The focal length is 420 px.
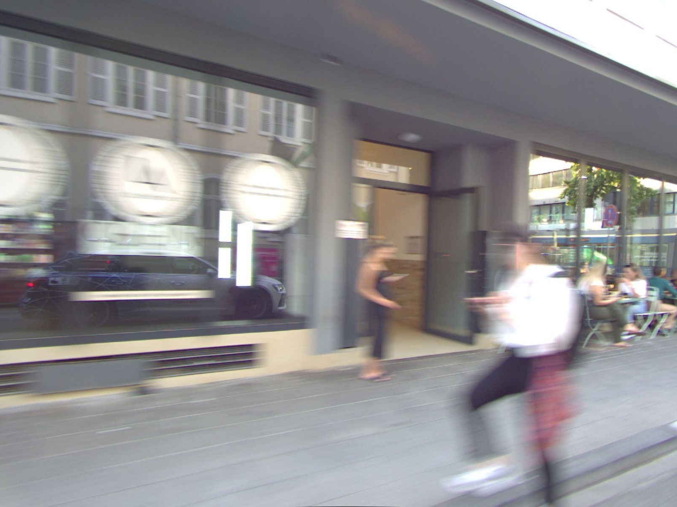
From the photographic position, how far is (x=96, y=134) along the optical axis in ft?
30.5

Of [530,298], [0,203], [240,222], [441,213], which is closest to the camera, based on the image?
[530,298]

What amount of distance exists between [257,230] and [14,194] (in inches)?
82.3

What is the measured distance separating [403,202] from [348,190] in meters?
2.61

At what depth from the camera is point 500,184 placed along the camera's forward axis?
657cm

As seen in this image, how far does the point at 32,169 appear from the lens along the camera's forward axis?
3604 millimetres

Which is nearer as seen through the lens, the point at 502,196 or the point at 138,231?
the point at 138,231

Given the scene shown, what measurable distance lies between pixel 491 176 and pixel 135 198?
5.27m

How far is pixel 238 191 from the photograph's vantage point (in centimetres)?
444

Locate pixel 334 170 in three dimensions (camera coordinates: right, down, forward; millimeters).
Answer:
(-36, -930, 4898)

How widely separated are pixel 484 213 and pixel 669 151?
4.69 m

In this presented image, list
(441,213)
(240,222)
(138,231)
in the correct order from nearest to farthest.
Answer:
1. (138,231)
2. (240,222)
3. (441,213)

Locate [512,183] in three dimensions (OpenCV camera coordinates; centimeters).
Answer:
(271, -104, 641)

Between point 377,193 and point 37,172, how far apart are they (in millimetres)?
6199

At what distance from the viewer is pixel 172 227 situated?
4.14 meters

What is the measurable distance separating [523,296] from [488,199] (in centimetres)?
488

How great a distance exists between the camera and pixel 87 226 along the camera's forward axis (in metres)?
3.83

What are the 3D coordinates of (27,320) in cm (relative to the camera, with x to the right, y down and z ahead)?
(-263, 55, 361)

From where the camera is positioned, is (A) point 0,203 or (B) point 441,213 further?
(B) point 441,213

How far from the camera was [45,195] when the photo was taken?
367 centimetres

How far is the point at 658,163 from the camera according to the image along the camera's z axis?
27.7 ft

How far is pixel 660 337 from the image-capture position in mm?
7367
